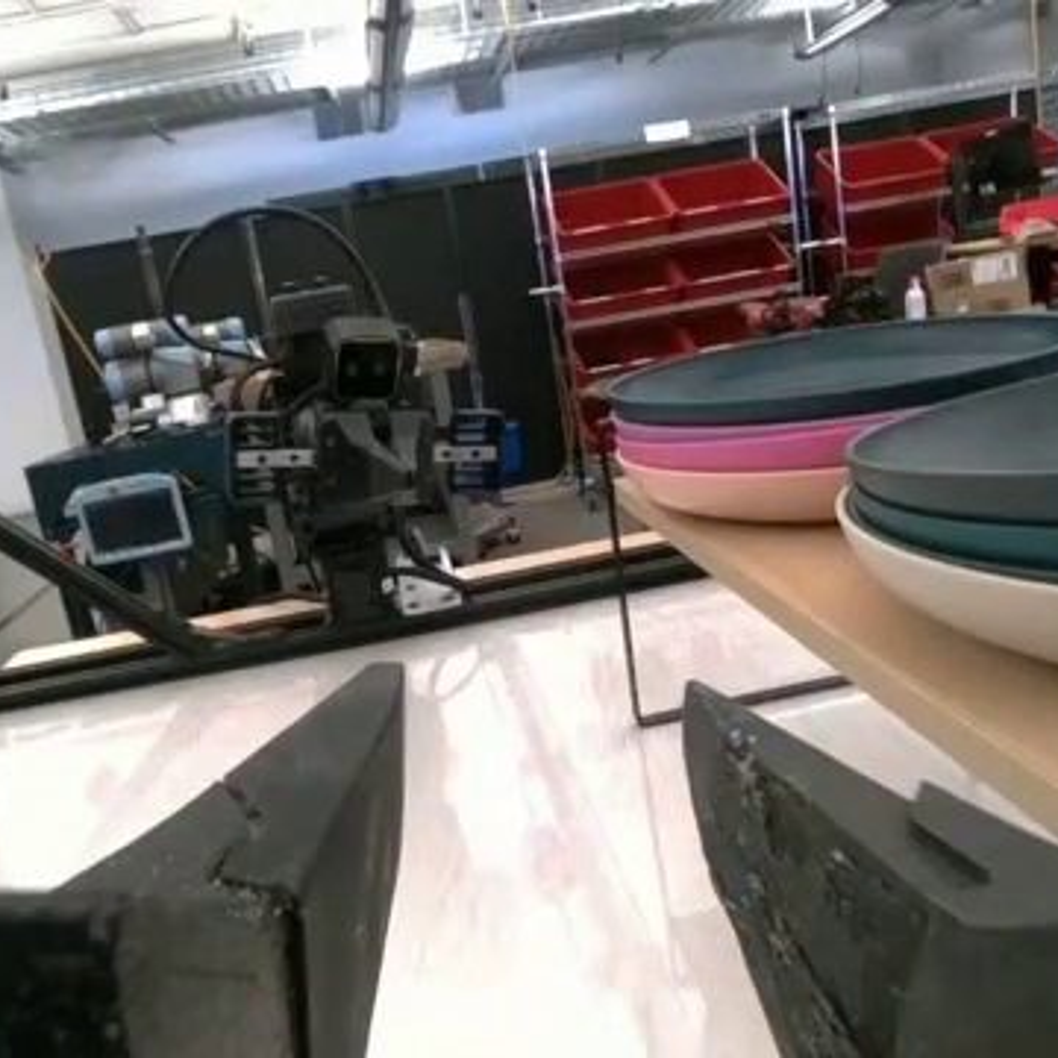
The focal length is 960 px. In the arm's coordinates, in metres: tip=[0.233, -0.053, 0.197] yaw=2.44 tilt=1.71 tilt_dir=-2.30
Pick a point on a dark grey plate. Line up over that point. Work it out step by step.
Dark grey plate: pixel (809, 362)
Spot straight below the gripper: below the image
Gap right in the image ≈ 0.153 m
Gap up in the image ≈ 0.319 m
Image right, in the arm's axes = (cos(yaw), sin(yaw)) = (cos(2.44), sin(2.44)) = (-0.764, 0.645)
Image up, in the arm's axes = (-sin(yaw), cos(yaw)) = (-0.645, -0.764)
Move = gap right × image right + gap up × image up = 0.153 × (-0.764, 0.645) + 0.319 × (-0.645, -0.764) = (-0.323, -0.145) m
Goal = tip + move = (0.233, -0.053) + (-0.323, -0.145) = (-0.090, -0.198) m
Distance to move = √((-0.323)² + (-0.145)²) = 0.354 m
Lined up before moving (within 0.02 m)? 0.354 ≥ 0.02, so no
